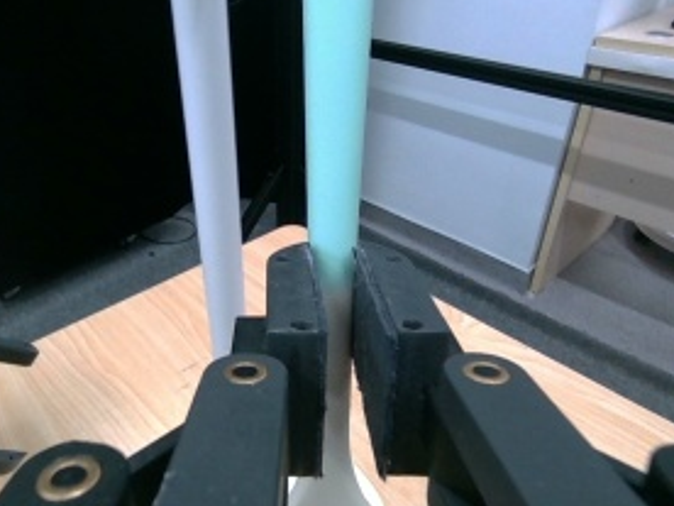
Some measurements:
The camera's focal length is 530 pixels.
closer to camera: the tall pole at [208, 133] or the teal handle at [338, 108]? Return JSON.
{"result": "teal handle"}
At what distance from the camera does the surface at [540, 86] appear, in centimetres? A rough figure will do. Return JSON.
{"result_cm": 107}
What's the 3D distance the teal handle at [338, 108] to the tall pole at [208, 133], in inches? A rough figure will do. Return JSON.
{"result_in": 5}
